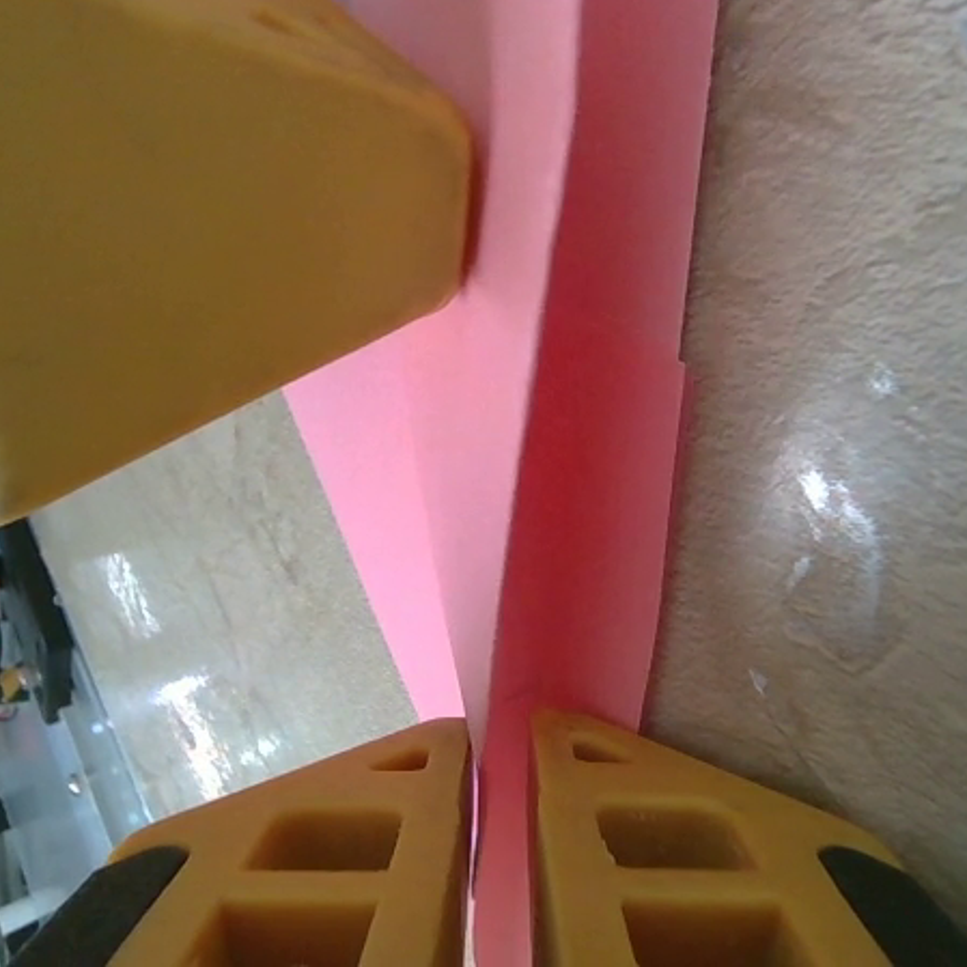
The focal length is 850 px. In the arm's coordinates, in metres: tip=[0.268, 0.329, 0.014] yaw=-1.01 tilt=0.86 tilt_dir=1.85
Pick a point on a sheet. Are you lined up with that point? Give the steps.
Sheet: pixel (612, 257)
Spot straight below the gripper: (505, 750)
Offset right in the image ≈ 0.015 m
Offset up in the image ≈ 0.053 m
Image right, in the arm's axes = (cos(yaw), sin(yaw)) = (cos(-1.01), sin(-1.01)) = (0.532, -0.847)
Image up, in the arm's axes = (-sin(yaw), cos(yaw)) = (0.847, 0.532)
Move = offset right × image right + offset up × image up = 0.015 × (0.532, -0.847) + 0.053 × (0.847, 0.532) = (0.053, 0.015) m
Target = tip + move = (0.268, 0.329) + (0.053, 0.015) = (0.321, 0.344) m
Distance to move = √(0.053² + 0.015²) = 0.055 m
Lined up (within 0.02 m)? 0.055 ≥ 0.02, so no
